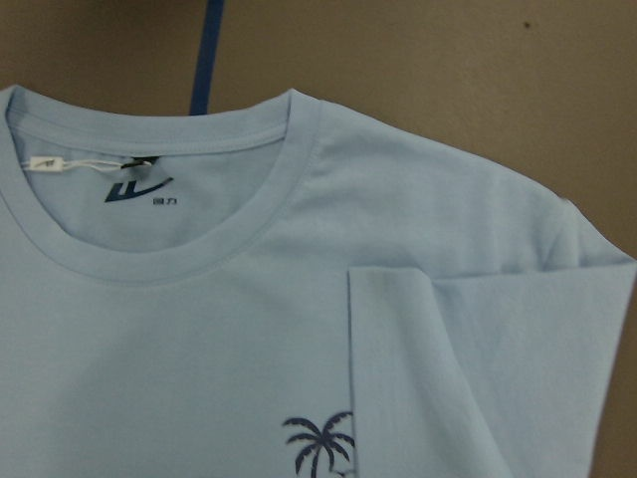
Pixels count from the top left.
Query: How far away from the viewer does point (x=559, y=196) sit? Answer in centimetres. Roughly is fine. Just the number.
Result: 26
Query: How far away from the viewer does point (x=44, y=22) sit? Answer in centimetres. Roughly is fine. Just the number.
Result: 28
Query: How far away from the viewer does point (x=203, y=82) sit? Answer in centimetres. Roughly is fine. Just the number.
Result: 27
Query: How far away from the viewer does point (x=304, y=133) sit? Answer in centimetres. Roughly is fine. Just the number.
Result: 26
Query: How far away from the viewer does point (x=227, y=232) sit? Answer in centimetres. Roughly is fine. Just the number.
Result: 26
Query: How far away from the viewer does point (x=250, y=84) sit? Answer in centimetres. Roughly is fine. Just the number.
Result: 27
